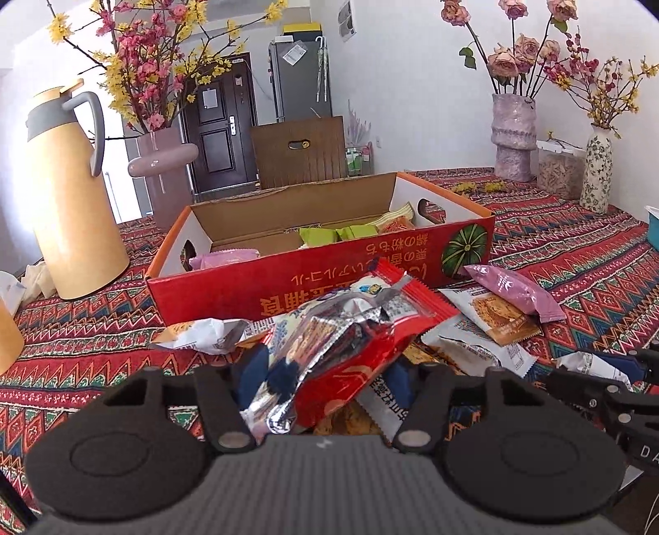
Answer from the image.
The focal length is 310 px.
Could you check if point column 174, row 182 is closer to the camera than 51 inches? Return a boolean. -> true
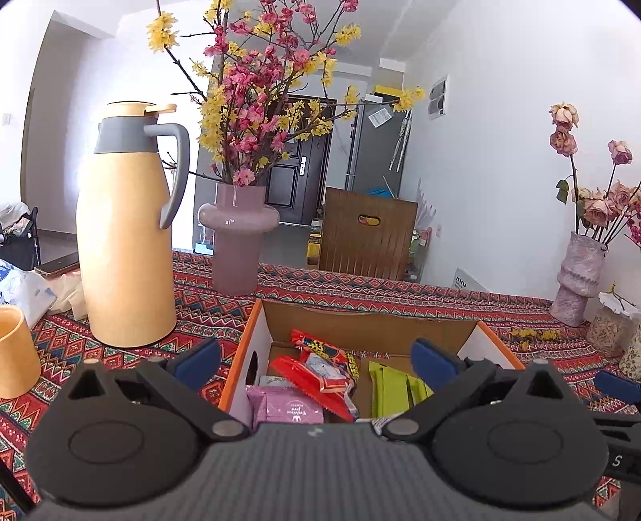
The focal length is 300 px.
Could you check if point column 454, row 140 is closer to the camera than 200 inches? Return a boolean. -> true
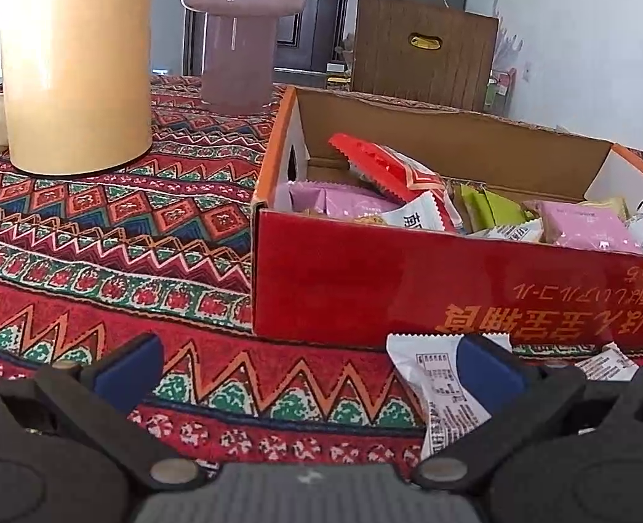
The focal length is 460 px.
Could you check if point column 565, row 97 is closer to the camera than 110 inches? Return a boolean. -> true
